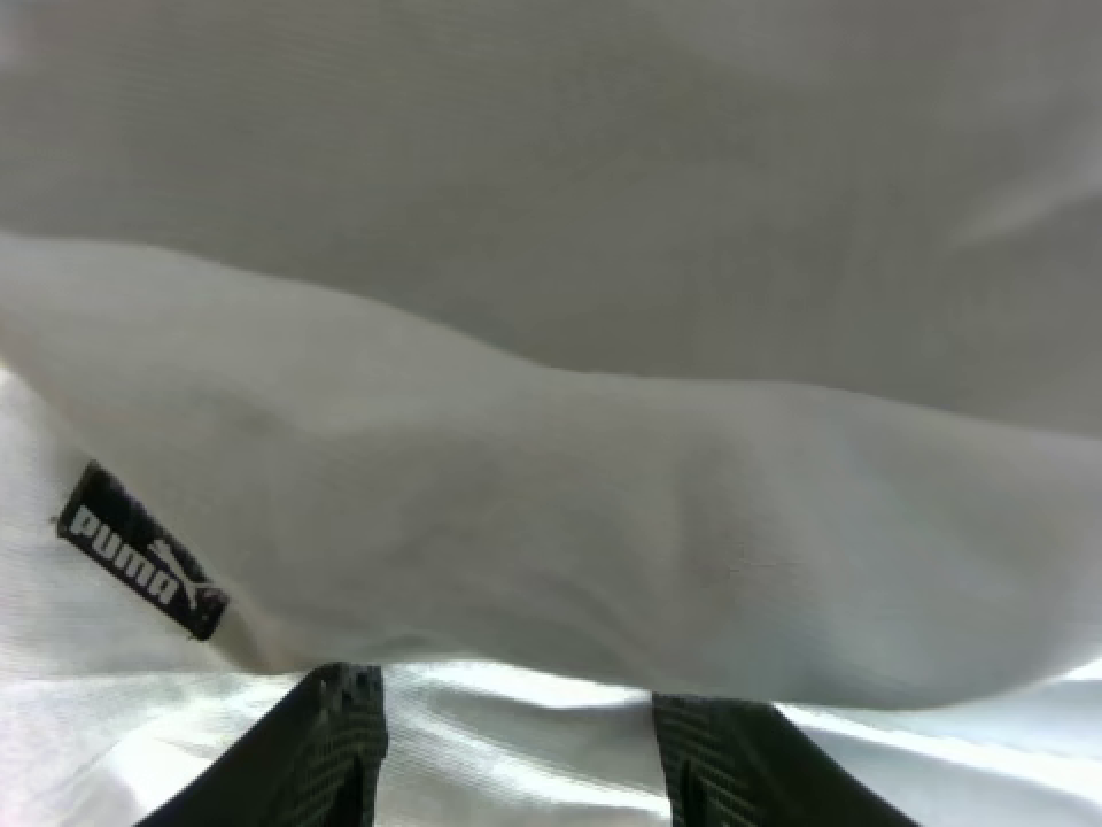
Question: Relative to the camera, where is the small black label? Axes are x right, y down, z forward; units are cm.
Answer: (-5.4, 1.5, 9.8)

